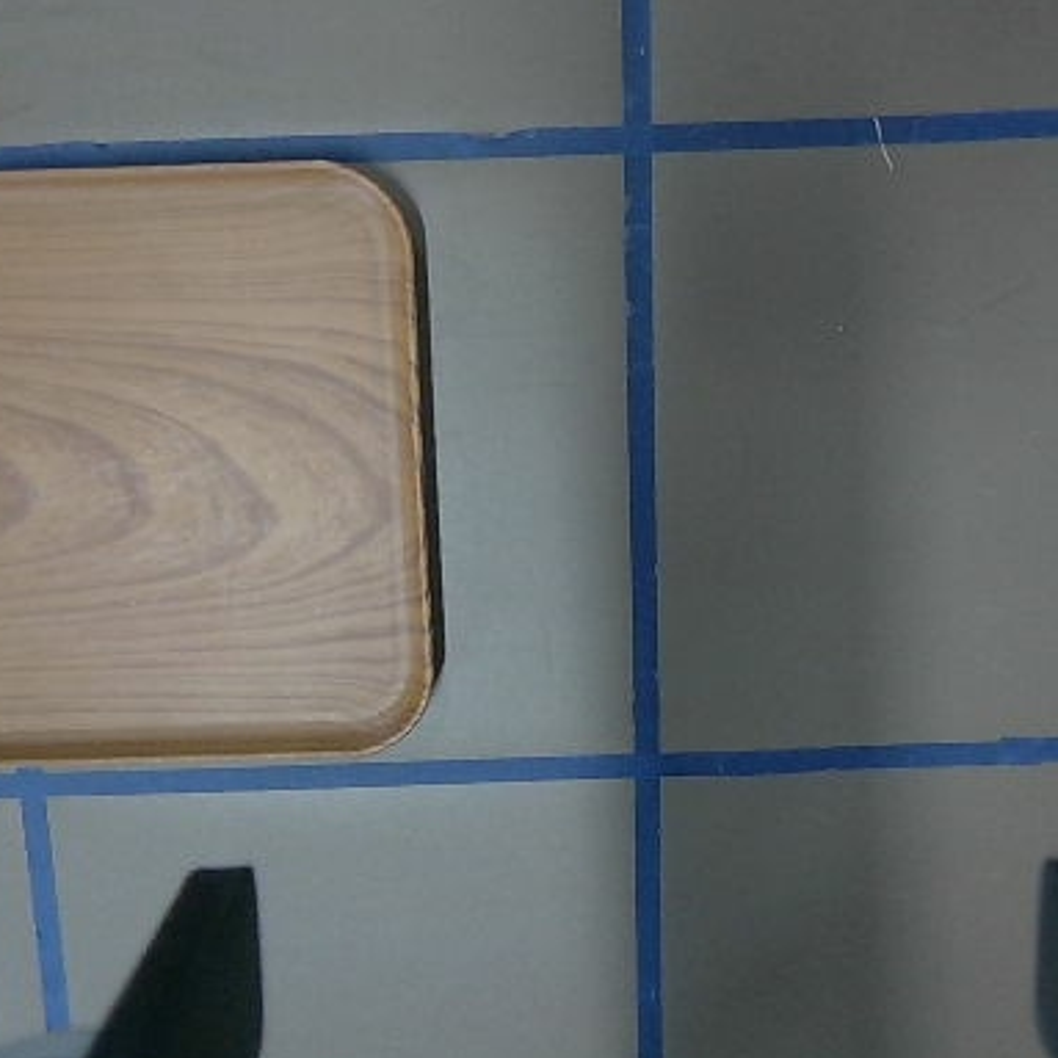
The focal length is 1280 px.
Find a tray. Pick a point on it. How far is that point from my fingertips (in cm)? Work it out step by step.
Where the fingertips would meet: at (639, 894), depth: about 16.0 cm
Tray: at (40, 459), depth: about 47.4 cm
Ahead = object depth - fingertip depth = 47.4 - 16.0 = 31.4 cm
Right of the fingertips: about -19.9 cm
Down from the fingertips: about -4.7 cm
Total distance = sqrt(ahead^2 + right^2 + down^2) = sqrt(31.4^2 + (-19.9)^2 + (-4.7)^2) = 37.5 cm
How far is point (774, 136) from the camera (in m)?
0.454
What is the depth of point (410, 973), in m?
0.517
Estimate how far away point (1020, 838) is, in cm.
50.5
